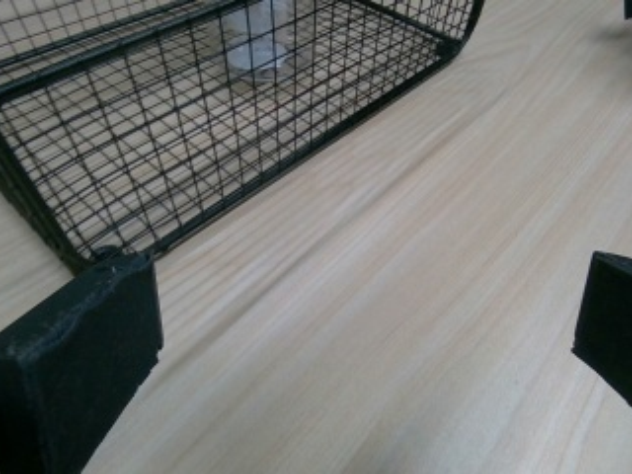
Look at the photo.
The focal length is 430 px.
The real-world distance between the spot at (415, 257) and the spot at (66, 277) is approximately 170 millimeters.
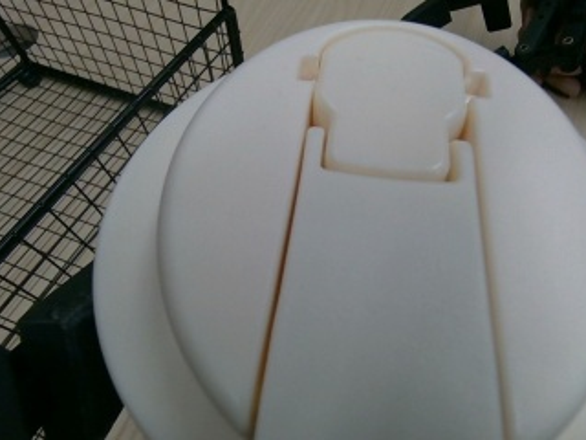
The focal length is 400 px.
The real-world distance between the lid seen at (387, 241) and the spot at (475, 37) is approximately 366 millimeters.
